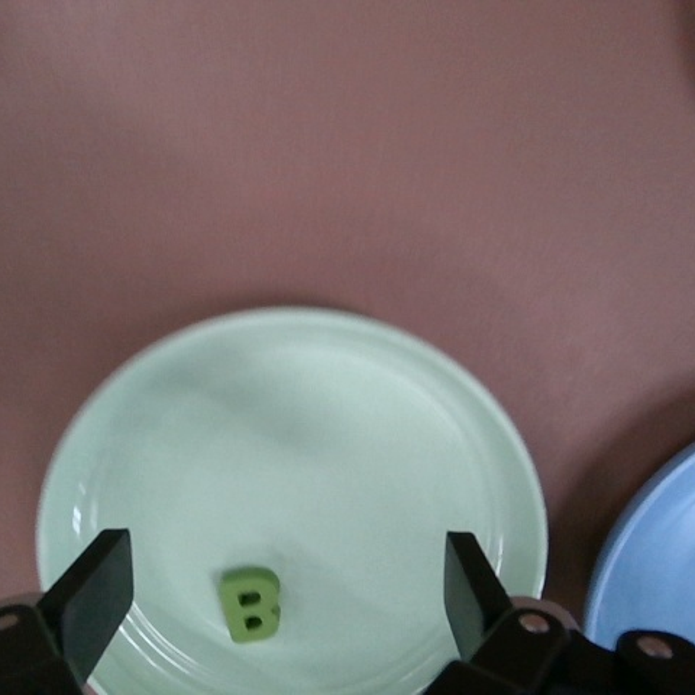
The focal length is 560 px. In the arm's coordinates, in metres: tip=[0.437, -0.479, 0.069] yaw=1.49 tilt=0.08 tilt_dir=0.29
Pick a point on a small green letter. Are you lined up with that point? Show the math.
Small green letter: at (249, 590)
Spot straight below the gripper: (293, 474)
Error right in the picture ≈ -0.019 m
Error up in the picture ≈ -0.048 m
Picture right, in the arm's axes = (cos(yaw), sin(yaw)) = (cos(1.49), sin(1.49)) = (0.081, 0.997)
Picture up, in the arm's axes = (-sin(yaw), cos(yaw)) = (-0.997, 0.081)
Move = error right * picture right + error up * picture up = -0.019 * (0.081, 0.997) + (-0.048) * (-0.997, 0.081) = (0.046, -0.023) m
Target = tip + move = (0.437, -0.479) + (0.046, -0.023) = (0.483, -0.502) m
Distance to move = sqrt(0.046^2 + (-0.023)^2) = 0.051 m
Lined up (within 0.02 m)? 0.051 >= 0.02, so no
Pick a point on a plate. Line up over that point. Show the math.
Plate: at (307, 445)
Spot straight below the gripper: (293, 474)
Error right in the picture ≈ 0.006 m
Error up in the picture ≈ 0.014 m
Picture right, in the arm's axes = (cos(yaw), sin(yaw)) = (cos(1.49), sin(1.49)) = (0.081, 0.997)
Picture up, in the arm's axes = (-sin(yaw), cos(yaw)) = (-0.997, 0.081)
Move = error right * picture right + error up * picture up = 0.006 * (0.081, 0.997) + 0.014 * (-0.997, 0.081) = (-0.013, 0.007) m
Target = tip + move = (0.437, -0.479) + (-0.013, 0.007) = (0.424, -0.472) m
Distance to move = sqrt((-0.013)^2 + 0.007^2) = 0.015 m
Already lined up (within 0.02 m)? 0.015 < 0.02, so yes
